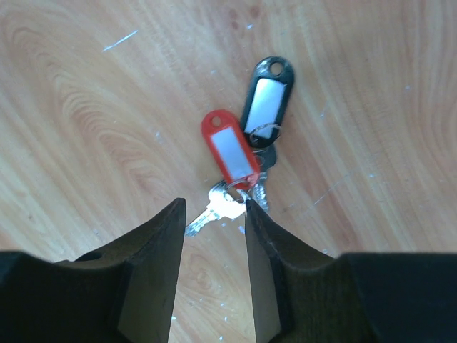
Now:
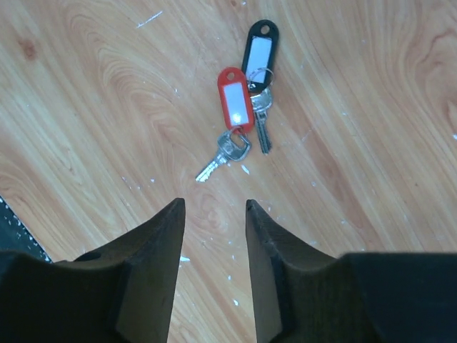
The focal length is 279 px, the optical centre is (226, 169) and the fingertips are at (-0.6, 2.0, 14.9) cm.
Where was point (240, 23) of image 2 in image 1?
[243, 52]
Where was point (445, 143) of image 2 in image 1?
out of view
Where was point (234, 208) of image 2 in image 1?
[228, 270]
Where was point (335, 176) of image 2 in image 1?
[351, 243]
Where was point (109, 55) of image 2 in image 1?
[68, 84]
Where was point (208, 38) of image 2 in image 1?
[200, 72]
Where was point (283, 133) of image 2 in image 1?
[293, 194]
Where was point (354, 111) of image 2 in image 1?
[384, 173]
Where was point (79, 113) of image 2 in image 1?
[34, 153]
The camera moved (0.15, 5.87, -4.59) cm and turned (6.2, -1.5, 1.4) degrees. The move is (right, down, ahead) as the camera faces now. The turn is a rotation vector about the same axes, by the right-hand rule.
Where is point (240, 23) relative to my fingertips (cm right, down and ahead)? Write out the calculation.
Match in image 1: (243, 52)
Lens distortion: small
With the camera's turn undone = (243, 52) rotated by (-6.2, 1.5, -1.4) degrees = (247, 85)
Parallax in y = 85 − 23 = 62 px
Pixels from centre = 85 − 169 = -84 px
Depth = (focal length × move down − pixels from centre × move ahead) ÷ parallax = (279 × 5.87 − (-84) × (-4.59)) ÷ 62 = (1637.73 − 385.56) ÷ 62 = 1252.17 ÷ 62 = 20.2 cm
Right of the camera = (x − centre x) × depth ÷ focal length = (240 − 226) × 20.2 ÷ 279 = 1.0 cm
Down from the camera = (y − centre y) × depth ÷ focal length = (23 − 169) × 20.2 ÷ 279 = -10.6 cm
From the fingertips = (right, down, depth) − fingertips = (1.0, -10.6, 20.2) − (-0.6, 2.0, 14.9) = (1.6, -12.6, 5.3) cm
Would closing now pinch that exact spot? no
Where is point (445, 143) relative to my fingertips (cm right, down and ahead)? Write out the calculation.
Match in image 1: out of view, so can't triangulate
Depth ≈ 19.5 cm
Right of the camera ≈ 15.6 cm
Down from the camera ≈ -1.9 cm
From the fingertips = (right, down, depth) − fingertips = (15.6, -1.9, 19.5) − (-0.6, 2.0, 14.9) = (16.2, -3.9, 4.6) cm
Would closing now pinch that exact spot? no
